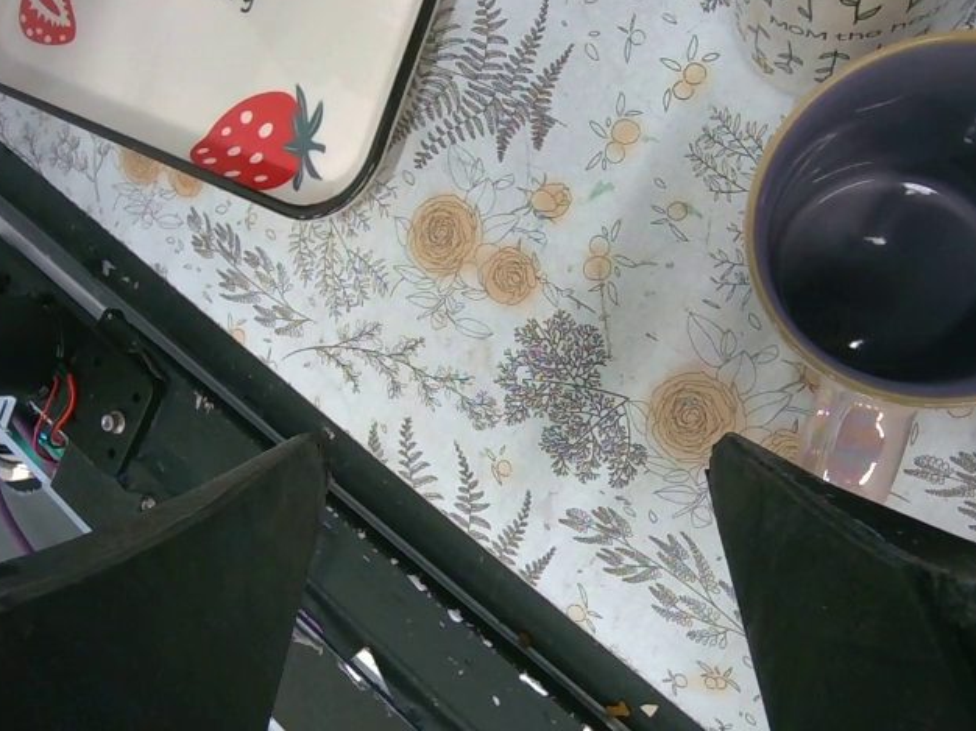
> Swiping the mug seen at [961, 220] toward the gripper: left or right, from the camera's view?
Left
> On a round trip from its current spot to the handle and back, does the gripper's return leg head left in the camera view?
Yes
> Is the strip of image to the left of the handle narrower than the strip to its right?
No
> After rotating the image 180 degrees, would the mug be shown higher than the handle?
No
